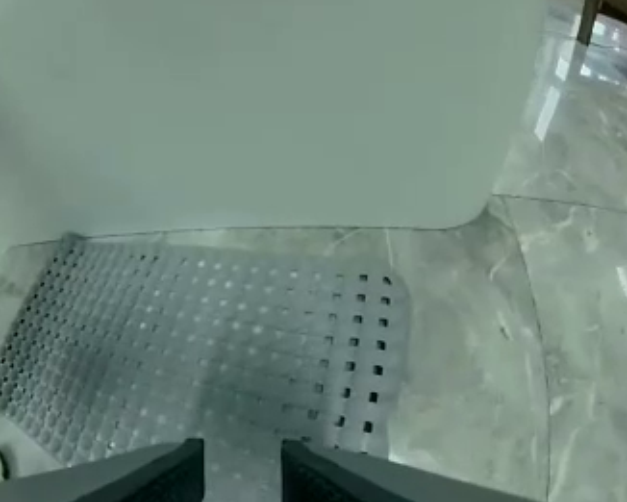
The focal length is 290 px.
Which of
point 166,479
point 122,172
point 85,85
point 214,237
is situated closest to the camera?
point 166,479

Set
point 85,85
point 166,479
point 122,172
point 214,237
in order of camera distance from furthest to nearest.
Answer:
point 214,237 > point 122,172 > point 85,85 > point 166,479

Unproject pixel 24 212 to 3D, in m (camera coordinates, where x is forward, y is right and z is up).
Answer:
(0.399, -0.558, 0.104)

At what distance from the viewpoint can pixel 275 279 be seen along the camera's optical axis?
36.1 cm

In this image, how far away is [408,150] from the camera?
1.004 feet

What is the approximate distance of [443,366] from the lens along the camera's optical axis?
290 millimetres

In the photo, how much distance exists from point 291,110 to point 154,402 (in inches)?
13.81

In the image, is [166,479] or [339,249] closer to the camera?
[166,479]

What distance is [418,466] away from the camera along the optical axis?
0.755ft

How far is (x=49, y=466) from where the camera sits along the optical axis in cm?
21.5

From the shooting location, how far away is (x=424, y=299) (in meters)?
0.336

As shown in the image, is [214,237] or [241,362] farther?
[214,237]

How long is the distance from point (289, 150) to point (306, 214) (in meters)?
0.097

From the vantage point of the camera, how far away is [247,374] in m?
0.289

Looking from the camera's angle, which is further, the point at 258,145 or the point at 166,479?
the point at 258,145

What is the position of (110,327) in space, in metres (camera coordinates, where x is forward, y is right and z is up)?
(0.334, -0.285, -0.104)

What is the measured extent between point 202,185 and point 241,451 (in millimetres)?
319

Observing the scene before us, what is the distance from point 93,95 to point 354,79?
0.876ft

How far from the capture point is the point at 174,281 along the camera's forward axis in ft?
1.220

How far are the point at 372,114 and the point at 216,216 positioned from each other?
0.799 feet

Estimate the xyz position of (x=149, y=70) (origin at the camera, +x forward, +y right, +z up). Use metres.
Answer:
(0.234, -0.146, 0.182)

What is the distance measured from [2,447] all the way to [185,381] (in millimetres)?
373

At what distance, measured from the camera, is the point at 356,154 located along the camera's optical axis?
31.5cm
